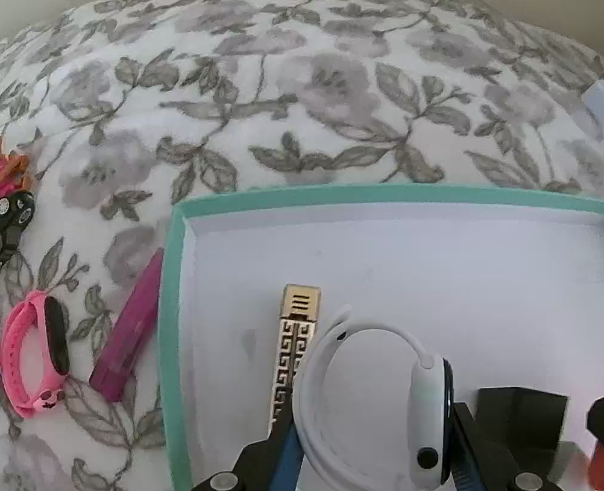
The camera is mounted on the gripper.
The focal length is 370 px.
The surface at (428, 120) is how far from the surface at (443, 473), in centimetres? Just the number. 21.8
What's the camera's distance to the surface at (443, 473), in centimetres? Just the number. 8.1
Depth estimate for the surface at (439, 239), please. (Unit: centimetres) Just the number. 19.1
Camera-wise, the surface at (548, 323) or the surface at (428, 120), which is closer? surface at (548, 323)
